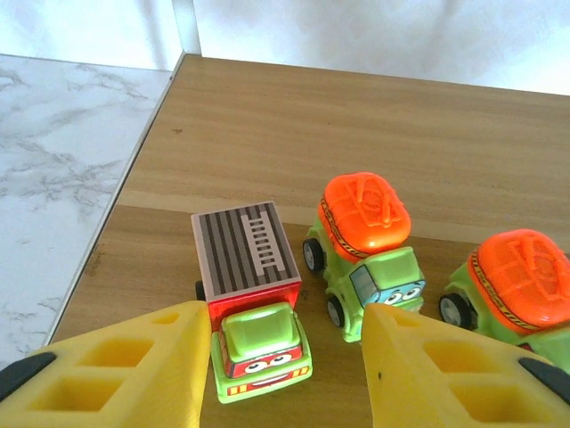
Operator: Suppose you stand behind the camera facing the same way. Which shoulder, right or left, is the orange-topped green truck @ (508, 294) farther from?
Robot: left
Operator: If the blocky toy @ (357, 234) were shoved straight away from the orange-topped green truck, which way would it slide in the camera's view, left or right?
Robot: left
